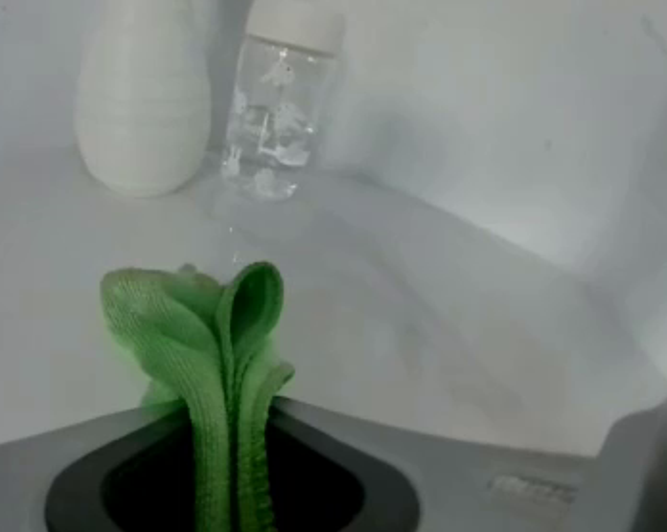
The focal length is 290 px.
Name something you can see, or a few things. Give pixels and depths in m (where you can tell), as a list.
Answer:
- clear bottle [280, 96]
- green cloth [215, 383]: 0.089 m

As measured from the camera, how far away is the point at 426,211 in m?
0.338

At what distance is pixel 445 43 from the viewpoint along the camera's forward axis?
0.250 metres

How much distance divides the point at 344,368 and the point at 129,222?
0.524 ft

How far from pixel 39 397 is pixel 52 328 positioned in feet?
0.115

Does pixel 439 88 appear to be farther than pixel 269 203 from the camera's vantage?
Yes

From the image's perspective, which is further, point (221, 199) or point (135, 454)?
point (221, 199)

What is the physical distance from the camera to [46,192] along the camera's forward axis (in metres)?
0.138

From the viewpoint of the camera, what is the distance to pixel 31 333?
0.083m

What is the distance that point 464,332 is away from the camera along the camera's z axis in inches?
8.47

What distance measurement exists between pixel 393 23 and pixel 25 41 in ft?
1.591

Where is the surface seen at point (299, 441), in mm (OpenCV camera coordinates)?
(-7, 49, 75)

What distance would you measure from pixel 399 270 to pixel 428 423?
0.113m

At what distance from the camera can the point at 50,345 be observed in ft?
0.282

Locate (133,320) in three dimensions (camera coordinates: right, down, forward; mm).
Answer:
(-68, 21, 84)

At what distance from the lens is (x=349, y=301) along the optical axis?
18.8 centimetres

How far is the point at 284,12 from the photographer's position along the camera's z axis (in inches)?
5.56

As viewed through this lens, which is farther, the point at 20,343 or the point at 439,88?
the point at 439,88
